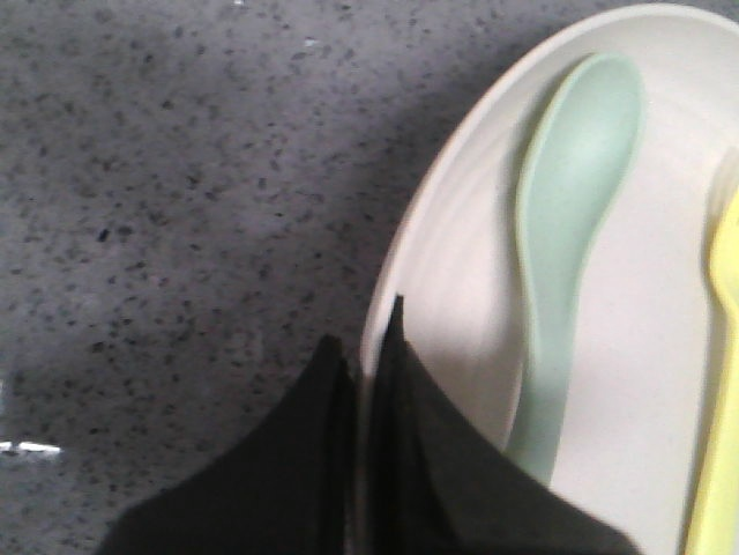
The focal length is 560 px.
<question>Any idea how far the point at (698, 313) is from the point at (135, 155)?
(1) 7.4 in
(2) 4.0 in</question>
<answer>1</answer>
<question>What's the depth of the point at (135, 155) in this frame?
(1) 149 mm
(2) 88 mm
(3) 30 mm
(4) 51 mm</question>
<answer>1</answer>
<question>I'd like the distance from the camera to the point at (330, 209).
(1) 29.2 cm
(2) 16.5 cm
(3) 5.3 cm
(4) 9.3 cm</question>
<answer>2</answer>
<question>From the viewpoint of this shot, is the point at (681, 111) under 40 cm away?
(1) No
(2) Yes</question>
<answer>2</answer>
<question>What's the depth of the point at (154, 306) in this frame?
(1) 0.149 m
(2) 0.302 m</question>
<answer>1</answer>
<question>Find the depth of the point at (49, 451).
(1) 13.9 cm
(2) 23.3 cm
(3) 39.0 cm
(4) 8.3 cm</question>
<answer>1</answer>
